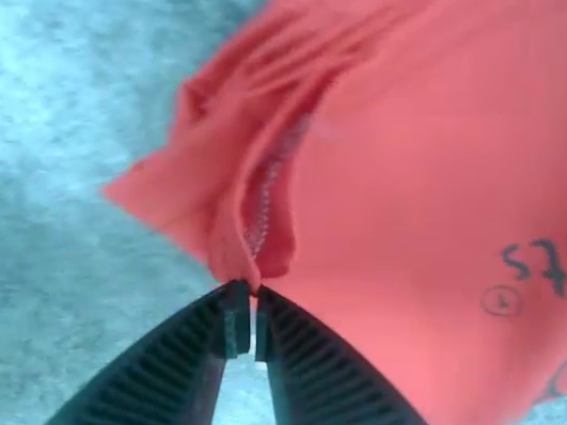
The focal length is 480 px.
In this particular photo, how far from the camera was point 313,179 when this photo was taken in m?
0.151

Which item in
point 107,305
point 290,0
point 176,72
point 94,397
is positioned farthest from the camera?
point 107,305

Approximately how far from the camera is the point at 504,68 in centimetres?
13.6

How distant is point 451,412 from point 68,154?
0.172 m

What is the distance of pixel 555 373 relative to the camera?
0.175 meters

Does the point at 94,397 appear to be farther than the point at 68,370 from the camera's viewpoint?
No

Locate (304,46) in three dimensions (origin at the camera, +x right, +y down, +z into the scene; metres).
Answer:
(0.006, -0.044, 0.127)

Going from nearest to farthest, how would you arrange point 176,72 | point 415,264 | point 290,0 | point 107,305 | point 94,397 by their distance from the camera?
point 94,397
point 290,0
point 176,72
point 415,264
point 107,305

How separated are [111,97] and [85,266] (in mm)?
67

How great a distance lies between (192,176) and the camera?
0.465 ft

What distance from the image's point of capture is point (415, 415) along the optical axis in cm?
8.3

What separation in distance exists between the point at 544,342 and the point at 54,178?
7.02 inches

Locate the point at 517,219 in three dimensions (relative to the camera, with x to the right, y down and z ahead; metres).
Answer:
(0.075, 0.002, 0.156)

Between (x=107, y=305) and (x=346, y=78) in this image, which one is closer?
(x=346, y=78)

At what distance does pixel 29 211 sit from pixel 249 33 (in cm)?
9.9

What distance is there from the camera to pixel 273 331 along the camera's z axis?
112mm

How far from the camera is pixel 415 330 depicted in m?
0.178

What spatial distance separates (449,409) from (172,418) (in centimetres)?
14.5

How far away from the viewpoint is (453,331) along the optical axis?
178mm

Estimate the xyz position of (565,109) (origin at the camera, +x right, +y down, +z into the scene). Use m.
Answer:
(0.081, -0.030, 0.140)

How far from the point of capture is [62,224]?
0.558ft

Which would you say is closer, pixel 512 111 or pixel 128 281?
pixel 512 111

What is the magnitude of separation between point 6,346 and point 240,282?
0.126 m
